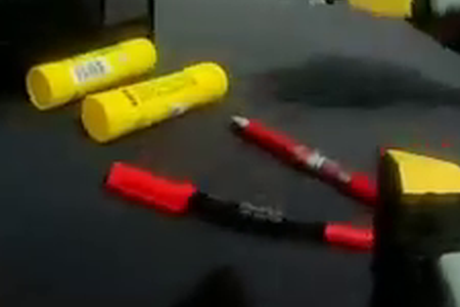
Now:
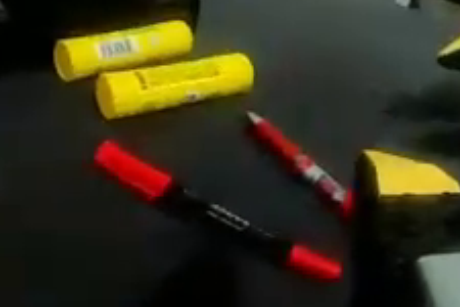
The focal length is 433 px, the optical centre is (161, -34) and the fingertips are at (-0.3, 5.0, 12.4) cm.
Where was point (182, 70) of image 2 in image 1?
[162, 84]
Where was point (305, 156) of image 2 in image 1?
[304, 147]
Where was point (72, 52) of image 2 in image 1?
[50, 77]
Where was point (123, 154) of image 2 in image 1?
[137, 173]
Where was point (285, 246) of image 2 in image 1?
[322, 229]
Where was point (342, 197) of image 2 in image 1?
[349, 179]
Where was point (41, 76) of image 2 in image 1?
[14, 107]
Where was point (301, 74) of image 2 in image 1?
[272, 77]
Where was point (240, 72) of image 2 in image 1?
[214, 81]
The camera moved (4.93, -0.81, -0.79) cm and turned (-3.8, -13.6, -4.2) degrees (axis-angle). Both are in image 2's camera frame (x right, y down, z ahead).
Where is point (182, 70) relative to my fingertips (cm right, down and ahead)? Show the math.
Match in image 1: (162, 84)
Lens distortion: small
Corrected for the turn = (162, 84) rotated by (3.8, 13.6, 4.2) degrees = (258, 60)
Shift in x = 258 - 182 = 76 px
Pixels from centre = 258 - 161 = 97 px
Depth = (focal length * move right - pixels from centre * move ahead) / shift = (433 * 4.93 - 97 * (-0.79)) / 76 = (2134.69 - (-76.63)) / 76 = 2211.32 / 76 = 29.1 cm
Right of the camera = (x - centre x) * depth / focal length = (182 - 161) * 29.1 / 433 = 1.4 cm
Down from the camera = (y - centre y) * depth / focal length = (70 - (-34)) * 29.1 / 433 = 7.0 cm
Offset = (right, down, depth) - fingertips = (1.4, 7.0, 29.1) - (-0.3, 5.0, 12.4) = (1.7, 2.0, 16.7) cm
Between the fingers? no
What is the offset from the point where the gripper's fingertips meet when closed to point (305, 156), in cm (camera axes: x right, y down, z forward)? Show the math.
Match in image 1: (304, 147)
Lens distortion: significant, but it mostly cancels in the depth
Corrected for the turn = (304, 147) rotated by (3.8, 13.6, 4.2) degrees = (409, 147)
Shift in x = 409 - 305 = 104 px
Pixels from centre = 409 - 161 = 248 px
Depth = (focal length * move right - pixels from centre * move ahead) / shift = (433 * 4.93 - 248 * (-0.79)) / 104 = (2134.69 - (-195.92)) / 104 = 2330.61 / 104 = 22.4 cm
Right of the camera: about 8.4 cm
Down from the camera: about 11.0 cm
Offset = (right, down, depth) - fingertips = (8.4, 11.0, 22.4) - (-0.3, 5.0, 12.4) = (8.7, 6.0, 10.0) cm
Between the fingers? no
